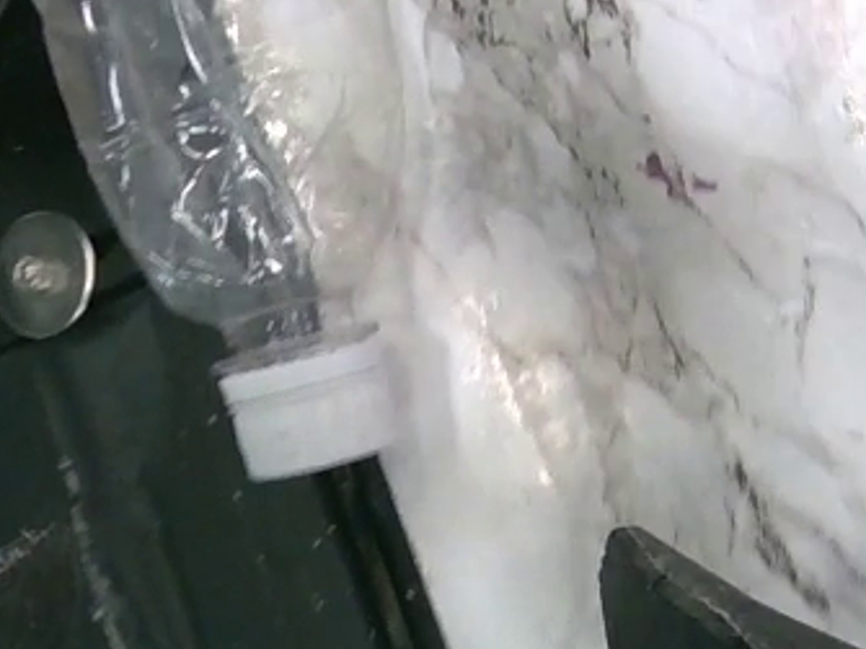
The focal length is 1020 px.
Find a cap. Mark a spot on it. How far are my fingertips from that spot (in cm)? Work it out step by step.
Where the fingertips would meet: at (335, 554), depth ≈ 14.9 cm
Cap: at (311, 412), depth ≈ 18.8 cm
Ahead = object depth - fingertip depth = 18.8 - 14.9 = 3.9 cm
Right of the fingertips ≈ -0.6 cm
Down from the fingertips ≈ -2.1 cm
Straight-line distance = √(ahead² + right² + down²) = √(3.9² + (-0.6)² + (-2.1)²) = 4.5 cm
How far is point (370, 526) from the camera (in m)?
0.217
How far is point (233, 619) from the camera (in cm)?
23.0
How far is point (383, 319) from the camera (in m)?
0.215
